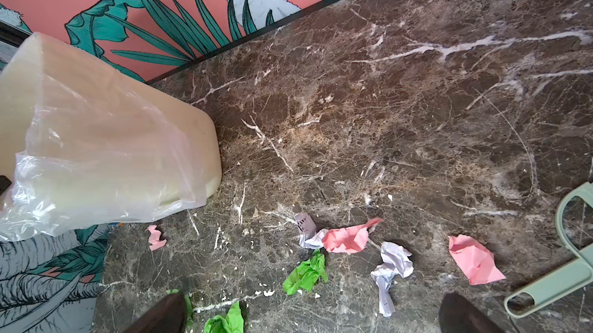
In the left-right direction, the pink scrap located at (345, 239) is displaced from the claw by 0.050 m right.
The photo places the pink scrap located at (345, 239) at a depth of 0.345 m.
The sideways correction needed to align the end effector with the looped mint handle located at (587, 269) is 0.250 m right.
The distance from the camera to the looped mint handle located at (587, 269) is 0.228 m.
